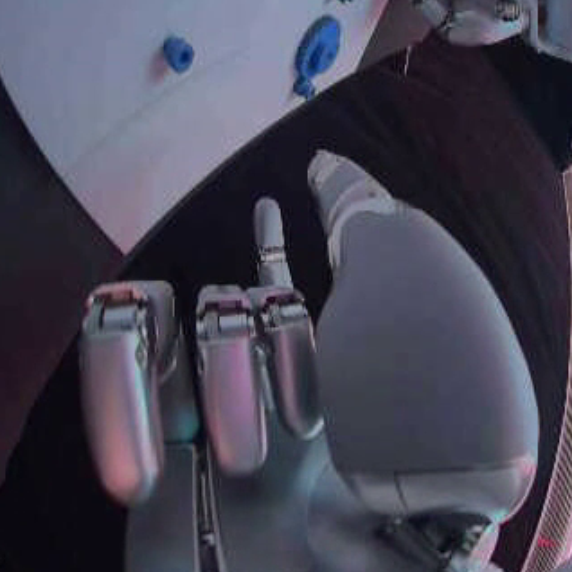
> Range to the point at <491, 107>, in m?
Approximately 1.068 meters.
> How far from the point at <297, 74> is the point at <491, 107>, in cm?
That's roughly 180.1 centimeters.
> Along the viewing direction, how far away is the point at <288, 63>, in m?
Maybe 0.200 meters.
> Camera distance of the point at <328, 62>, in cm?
It's 21.0 centimeters away.
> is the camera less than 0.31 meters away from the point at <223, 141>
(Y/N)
Y
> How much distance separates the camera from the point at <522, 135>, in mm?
Depth: 1097 millimeters.
